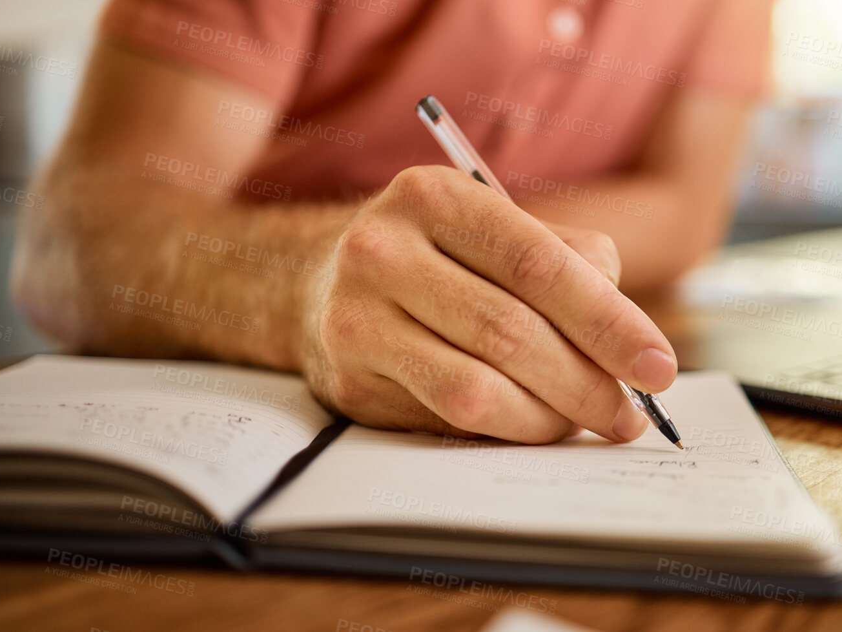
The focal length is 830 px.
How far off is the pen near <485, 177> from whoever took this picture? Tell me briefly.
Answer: 232 mm, roughly.
